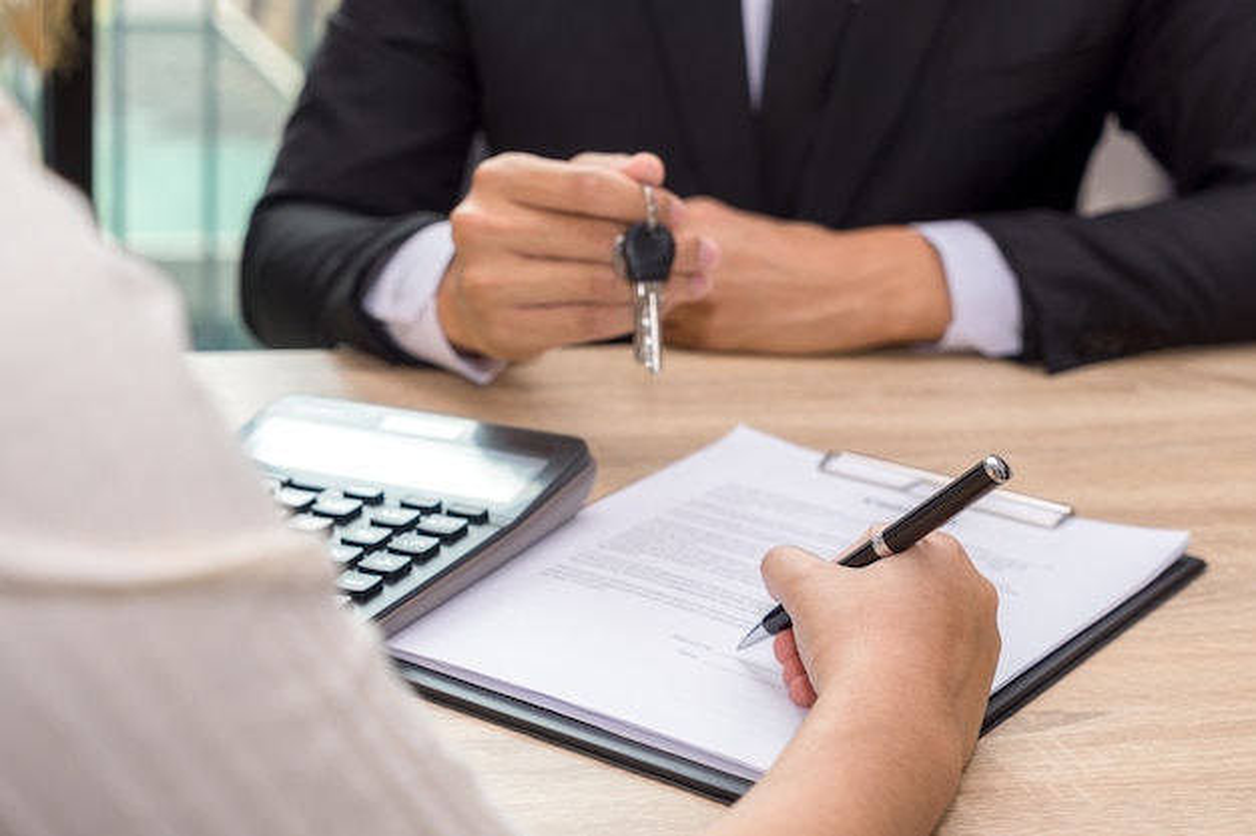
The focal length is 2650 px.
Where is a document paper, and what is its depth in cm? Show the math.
Location: (703, 590)
Edge pixels: (390, 644), (1184, 536)
Size in the image = √((1184 − 390)² + (644 − 536)²) = 801 px
Real size ≈ 31.9 cm
Depth = focal length × real size / size in the image = 2650 × 31.9 / 801 = 105.5 cm
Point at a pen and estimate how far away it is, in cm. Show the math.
Location: (905, 530)
Edge pixels: (737, 646), (1006, 462)
Size in the image = √((1006 − 737)² + (646 − 462)²) = 326 px
Real size ≈ 12.1 cm
Depth = focal length × real size / size in the image = 2650 × 12.1 / 326 = 98.4 cm
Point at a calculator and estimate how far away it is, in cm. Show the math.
Location: (414, 496)
Edge pixels: (261, 476), (574, 512)
Size in the image = √((574 − 261)² + (512 − 476)²) = 315 px
Real size ≈ 13.1 cm
Depth = focal length × real size / size in the image = 2650 × 13.1 / 315 = 110.2 cm
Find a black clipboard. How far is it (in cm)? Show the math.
Location: (735, 782)
Edge pixels: (428, 698), (1198, 560)
Size in the image = √((1198 − 428)² + (698 − 560)²) = 782 px
Real size ≈ 29.1 cm
Depth = focal length × real size / size in the image = 2650 × 29.1 / 782 = 98.6 cm
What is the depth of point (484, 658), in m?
1.00
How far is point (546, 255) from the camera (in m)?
1.32
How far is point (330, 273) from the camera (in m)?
1.52
